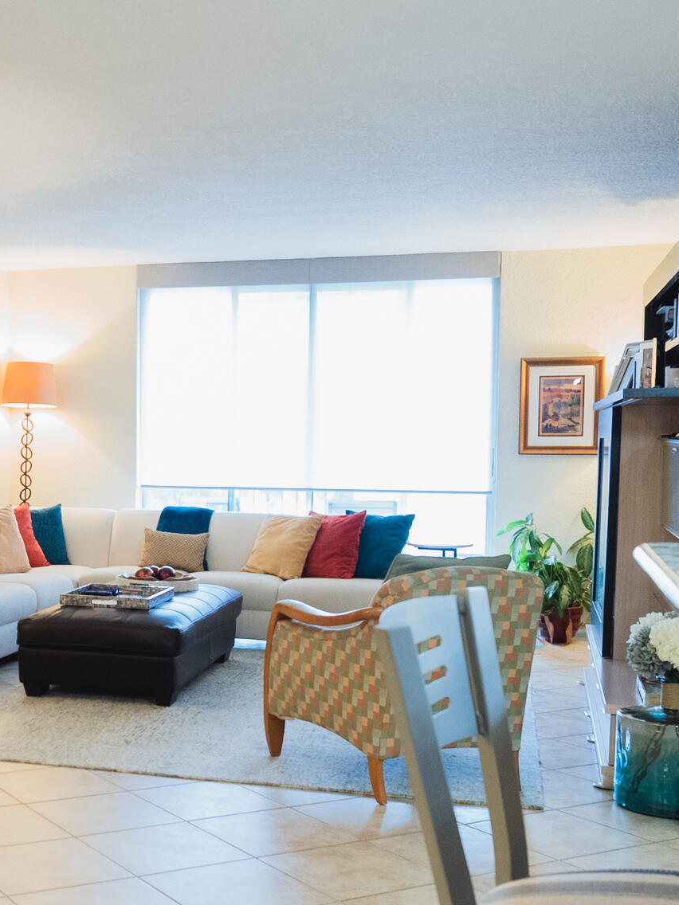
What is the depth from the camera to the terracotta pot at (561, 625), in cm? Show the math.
Opposite edges: (538, 625), (582, 625)
True span across the view ≈ 29.0 cm
Apparent span = 582 - 538 = 44 px
Focal length ≈ 990 px
Depth = focal length * true span / apparent span = 990 * 29.0 / 44 = 652.5 cm
